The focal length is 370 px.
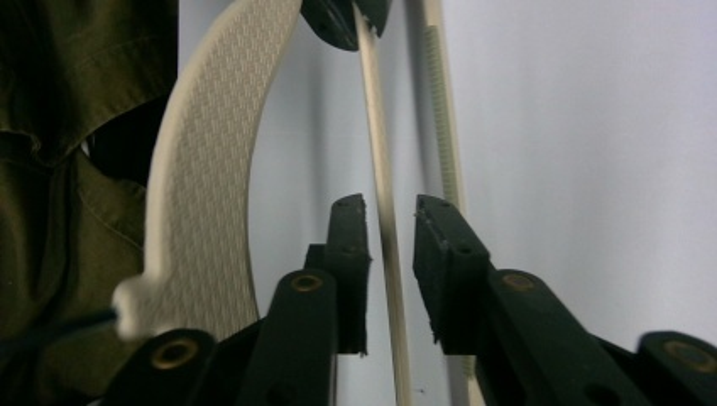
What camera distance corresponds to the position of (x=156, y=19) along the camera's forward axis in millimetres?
220

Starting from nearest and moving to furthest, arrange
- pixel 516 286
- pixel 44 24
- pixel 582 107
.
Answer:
pixel 516 286 < pixel 582 107 < pixel 44 24

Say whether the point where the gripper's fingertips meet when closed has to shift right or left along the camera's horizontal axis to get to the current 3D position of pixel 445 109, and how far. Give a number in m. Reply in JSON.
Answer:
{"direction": "right", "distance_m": 0.030}

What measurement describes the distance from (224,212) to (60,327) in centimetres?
22.3

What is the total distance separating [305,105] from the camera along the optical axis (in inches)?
6.56

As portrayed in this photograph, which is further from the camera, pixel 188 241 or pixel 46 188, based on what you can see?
pixel 46 188

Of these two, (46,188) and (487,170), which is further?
(46,188)

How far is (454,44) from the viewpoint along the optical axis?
6.32 inches

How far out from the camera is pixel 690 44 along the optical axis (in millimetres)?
154

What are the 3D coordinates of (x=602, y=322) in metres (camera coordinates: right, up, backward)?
(0.109, -0.053, -0.162)

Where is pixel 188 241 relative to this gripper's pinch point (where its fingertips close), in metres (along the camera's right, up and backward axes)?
(-0.047, -0.002, 0.030)

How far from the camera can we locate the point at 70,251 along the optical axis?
22.4 centimetres

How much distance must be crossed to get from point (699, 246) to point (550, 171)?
0.071 metres

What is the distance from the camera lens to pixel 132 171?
0.228m

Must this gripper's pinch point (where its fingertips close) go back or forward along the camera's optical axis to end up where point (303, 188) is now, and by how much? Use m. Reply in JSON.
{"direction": "forward", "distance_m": 0.056}

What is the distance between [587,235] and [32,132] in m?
0.285

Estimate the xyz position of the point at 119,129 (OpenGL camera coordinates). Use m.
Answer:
(-0.144, 0.044, -0.220)

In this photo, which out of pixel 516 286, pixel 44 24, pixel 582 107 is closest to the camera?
pixel 516 286

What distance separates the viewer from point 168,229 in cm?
7.9

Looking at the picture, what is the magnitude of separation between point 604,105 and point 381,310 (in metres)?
0.133

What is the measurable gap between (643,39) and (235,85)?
0.561 feet

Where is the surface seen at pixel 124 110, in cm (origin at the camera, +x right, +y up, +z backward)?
(-13.1, 5.2, -20.5)

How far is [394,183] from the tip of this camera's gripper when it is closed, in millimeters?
56

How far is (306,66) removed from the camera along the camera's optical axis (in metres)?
0.165

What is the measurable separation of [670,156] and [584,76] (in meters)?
0.050

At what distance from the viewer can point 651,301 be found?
16.0cm

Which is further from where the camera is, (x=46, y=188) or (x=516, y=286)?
(x=46, y=188)
